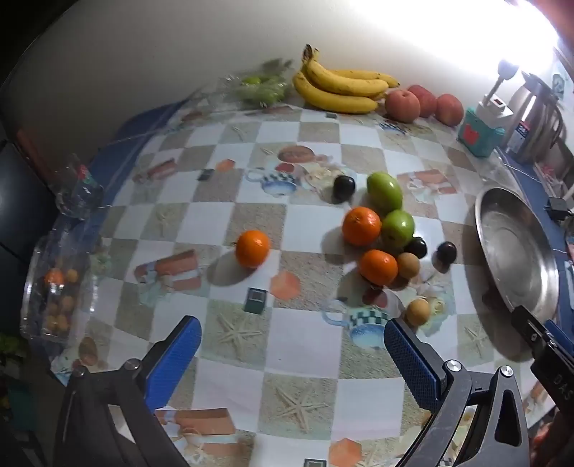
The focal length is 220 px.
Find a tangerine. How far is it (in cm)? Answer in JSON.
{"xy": [254, 245], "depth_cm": 20.3}
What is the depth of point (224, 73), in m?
0.40
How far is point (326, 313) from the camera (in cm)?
20.2
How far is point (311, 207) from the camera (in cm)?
25.7
